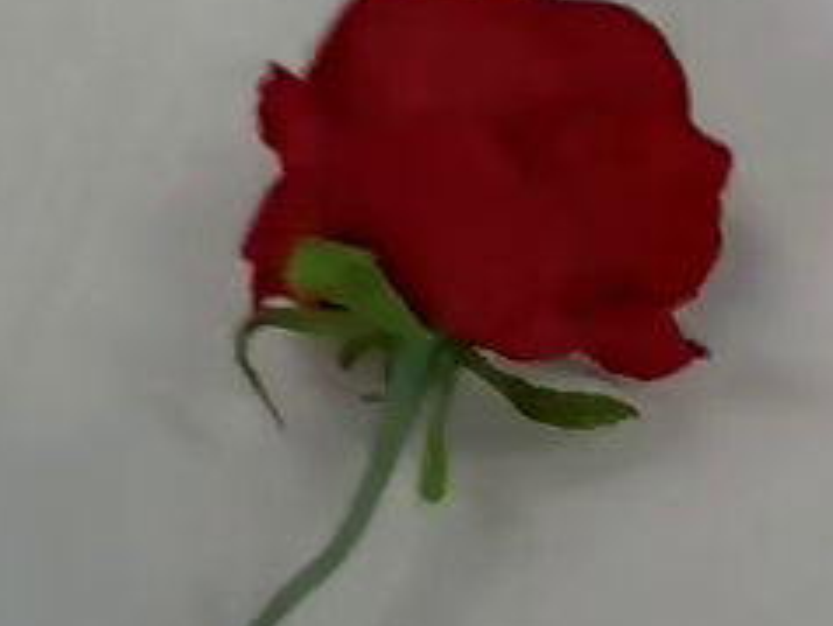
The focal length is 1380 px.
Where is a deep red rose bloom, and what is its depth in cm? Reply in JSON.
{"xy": [502, 162], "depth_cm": 20.8}
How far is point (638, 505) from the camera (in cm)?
25.7
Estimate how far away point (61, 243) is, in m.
0.292
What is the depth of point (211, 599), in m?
0.269
